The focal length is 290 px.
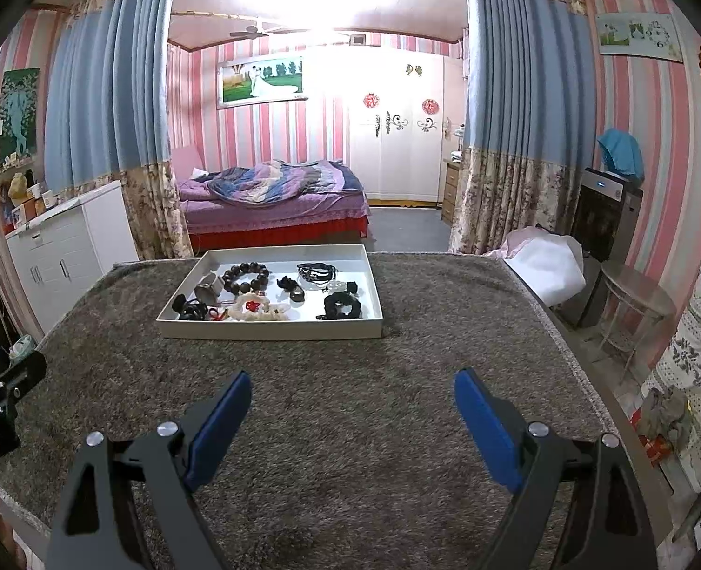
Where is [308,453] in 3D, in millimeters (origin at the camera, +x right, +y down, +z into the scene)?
(-40, 160, 238)

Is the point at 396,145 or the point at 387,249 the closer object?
the point at 387,249

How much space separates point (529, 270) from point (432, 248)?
4.355ft

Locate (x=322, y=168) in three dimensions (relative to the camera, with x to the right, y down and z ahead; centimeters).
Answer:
(-30.9, -128.8, 299.3)

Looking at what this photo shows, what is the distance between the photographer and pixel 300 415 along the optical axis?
27.7cm

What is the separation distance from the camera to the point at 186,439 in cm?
6.4

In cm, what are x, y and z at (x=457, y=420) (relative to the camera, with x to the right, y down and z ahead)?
(11.5, 14.5, 26.7)

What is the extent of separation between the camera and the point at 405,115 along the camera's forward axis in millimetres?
3118

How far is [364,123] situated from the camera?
10.419 ft

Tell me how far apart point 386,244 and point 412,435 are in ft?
7.919

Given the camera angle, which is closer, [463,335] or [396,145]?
[463,335]

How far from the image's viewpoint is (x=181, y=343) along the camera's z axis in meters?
0.358

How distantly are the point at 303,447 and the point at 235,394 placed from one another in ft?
0.619

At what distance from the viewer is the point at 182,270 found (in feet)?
1.782

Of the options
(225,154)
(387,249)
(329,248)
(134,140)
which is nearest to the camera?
(329,248)

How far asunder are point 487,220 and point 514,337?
147.6 cm

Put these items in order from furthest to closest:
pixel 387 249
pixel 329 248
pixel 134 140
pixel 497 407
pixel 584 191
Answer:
pixel 387 249 > pixel 584 191 > pixel 134 140 > pixel 329 248 > pixel 497 407

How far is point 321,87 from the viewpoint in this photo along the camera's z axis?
322.2 centimetres

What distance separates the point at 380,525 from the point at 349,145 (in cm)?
371.5

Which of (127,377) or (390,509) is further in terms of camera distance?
(127,377)

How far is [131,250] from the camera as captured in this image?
118.1 cm

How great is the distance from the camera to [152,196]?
4.446 feet

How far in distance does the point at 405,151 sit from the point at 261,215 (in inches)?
85.02
